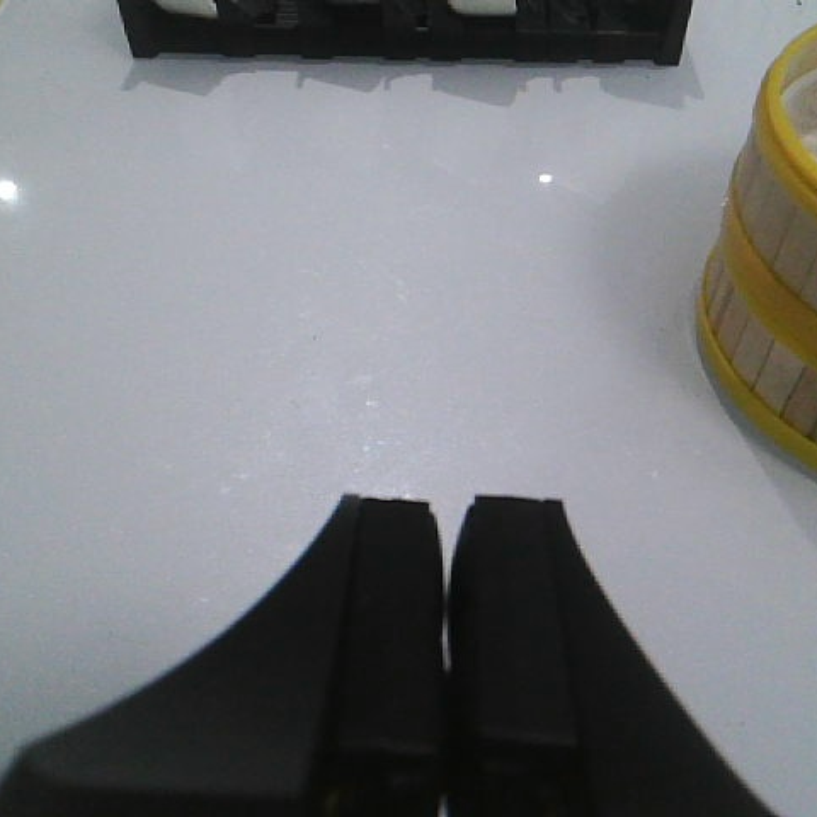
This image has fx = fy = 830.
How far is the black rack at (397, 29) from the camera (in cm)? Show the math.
Actual size ≈ 40.0 cm
Opposite edges: (126, 32), (685, 32)
Size in the image = 685 − 126 = 559 px
Distance from the camera = focal length × actual size / size in the image = 830 × 40.0 / 559 = 59.4 cm
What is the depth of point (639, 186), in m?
0.525
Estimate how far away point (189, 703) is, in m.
0.071
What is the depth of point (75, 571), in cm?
34.4
